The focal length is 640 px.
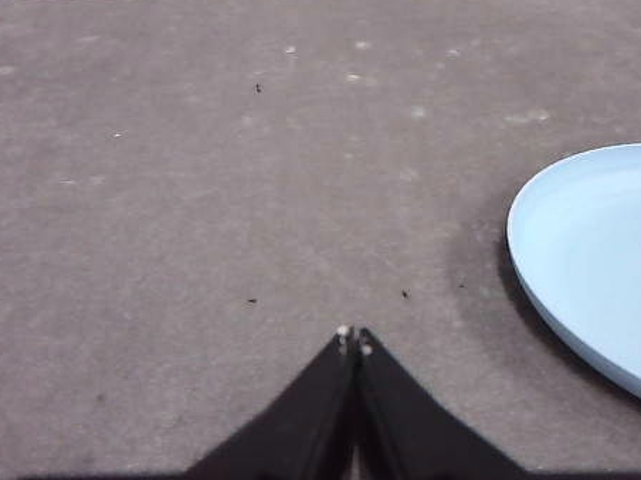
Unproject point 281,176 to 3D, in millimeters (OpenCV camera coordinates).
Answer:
(-24, -39, 390)

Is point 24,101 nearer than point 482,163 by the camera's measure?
No

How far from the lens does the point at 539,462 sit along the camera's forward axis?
0.231 m

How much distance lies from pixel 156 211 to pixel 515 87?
0.924ft

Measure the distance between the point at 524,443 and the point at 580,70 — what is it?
0.359 metres

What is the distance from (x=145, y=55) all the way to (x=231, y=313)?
334 millimetres

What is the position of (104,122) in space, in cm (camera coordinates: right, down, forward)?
(-15.0, -8.2, 45.5)

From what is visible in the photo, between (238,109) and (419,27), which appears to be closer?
(238,109)

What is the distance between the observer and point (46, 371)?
0.905 feet

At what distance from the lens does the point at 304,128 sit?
439 mm

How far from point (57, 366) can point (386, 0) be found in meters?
0.509

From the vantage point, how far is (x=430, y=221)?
348 mm

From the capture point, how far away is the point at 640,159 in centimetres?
35.3

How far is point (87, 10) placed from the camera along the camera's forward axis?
2.137ft

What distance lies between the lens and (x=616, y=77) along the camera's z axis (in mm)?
485

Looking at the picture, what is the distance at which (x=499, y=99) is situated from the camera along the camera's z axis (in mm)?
463

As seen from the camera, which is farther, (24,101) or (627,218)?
(24,101)

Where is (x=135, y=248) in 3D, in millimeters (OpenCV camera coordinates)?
(-95, 4, 339)

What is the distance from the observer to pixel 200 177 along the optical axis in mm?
392

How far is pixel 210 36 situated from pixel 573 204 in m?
0.379

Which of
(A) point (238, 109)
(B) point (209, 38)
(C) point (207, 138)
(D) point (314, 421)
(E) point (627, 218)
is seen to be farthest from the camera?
(B) point (209, 38)

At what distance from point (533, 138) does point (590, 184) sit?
8.0 centimetres

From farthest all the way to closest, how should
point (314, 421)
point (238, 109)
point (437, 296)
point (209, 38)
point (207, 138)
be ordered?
point (209, 38) > point (238, 109) > point (207, 138) > point (437, 296) > point (314, 421)
